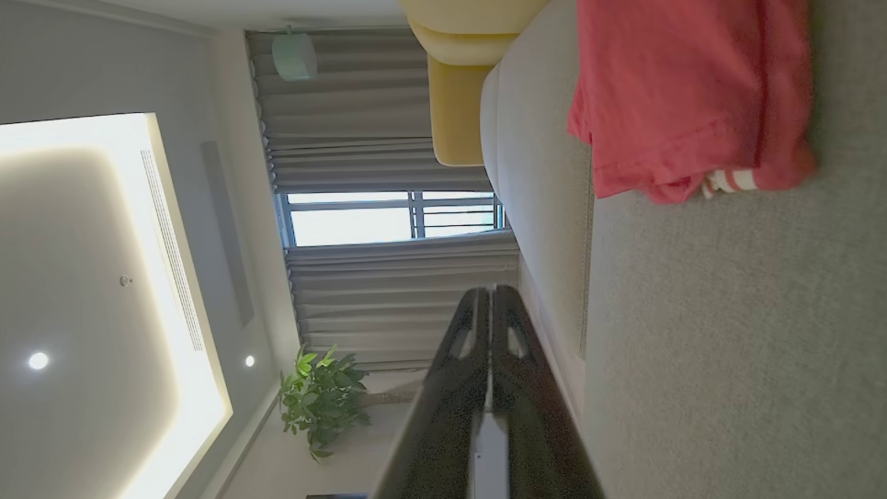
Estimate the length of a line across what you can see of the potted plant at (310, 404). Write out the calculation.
Real span: about 60.1 cm
Edge pixels: (281, 407), (361, 399)
Apparent span = sqrt((361 - 281)^2 + (407 - 399)^2) = 80 px
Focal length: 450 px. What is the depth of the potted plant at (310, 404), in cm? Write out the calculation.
Depth = focal length * real span / apparent span = 450 * 60.1 / 80 = 338.1 cm
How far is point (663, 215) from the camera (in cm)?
24.5
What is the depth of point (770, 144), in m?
0.14
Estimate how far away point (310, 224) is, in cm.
395.2
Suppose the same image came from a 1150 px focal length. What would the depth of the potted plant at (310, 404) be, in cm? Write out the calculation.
Depth = focal length * real span / apparent span = 1150 * 60.1 / 80 = 863.9 cm
